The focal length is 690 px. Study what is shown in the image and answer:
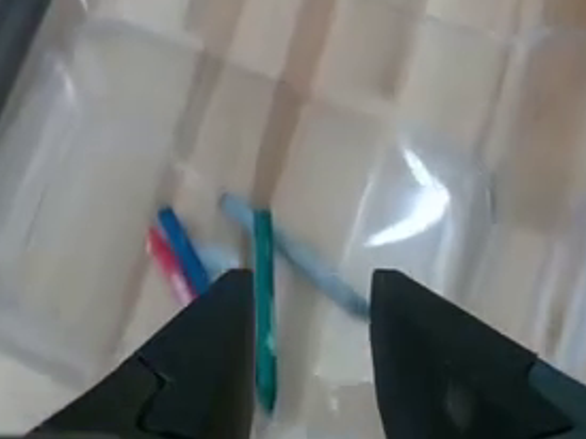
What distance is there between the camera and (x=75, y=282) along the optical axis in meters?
0.309

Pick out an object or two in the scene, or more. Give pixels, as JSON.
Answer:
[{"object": "teal crayon", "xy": [263, 299]}]

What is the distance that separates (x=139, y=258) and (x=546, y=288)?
0.184m

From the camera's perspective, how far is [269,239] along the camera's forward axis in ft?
1.024

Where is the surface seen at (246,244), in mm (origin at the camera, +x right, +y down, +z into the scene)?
(-22, 11, 315)

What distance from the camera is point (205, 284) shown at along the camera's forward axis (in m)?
0.307

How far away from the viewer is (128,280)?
31.0cm

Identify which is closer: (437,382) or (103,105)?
(437,382)

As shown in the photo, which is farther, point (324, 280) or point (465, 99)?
point (465, 99)

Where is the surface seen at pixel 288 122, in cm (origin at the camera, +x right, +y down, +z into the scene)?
(-0.3, -4.7, 33.0)

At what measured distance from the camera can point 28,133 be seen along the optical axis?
1.061 feet

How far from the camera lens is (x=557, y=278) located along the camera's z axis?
319mm

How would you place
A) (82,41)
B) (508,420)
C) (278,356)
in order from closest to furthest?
(508,420) → (278,356) → (82,41)

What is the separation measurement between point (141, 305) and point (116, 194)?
5.3cm

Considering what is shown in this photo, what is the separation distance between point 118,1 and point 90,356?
0.574 feet

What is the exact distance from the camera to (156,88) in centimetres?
33.1

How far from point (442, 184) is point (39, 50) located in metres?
0.207

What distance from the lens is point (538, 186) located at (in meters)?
0.328
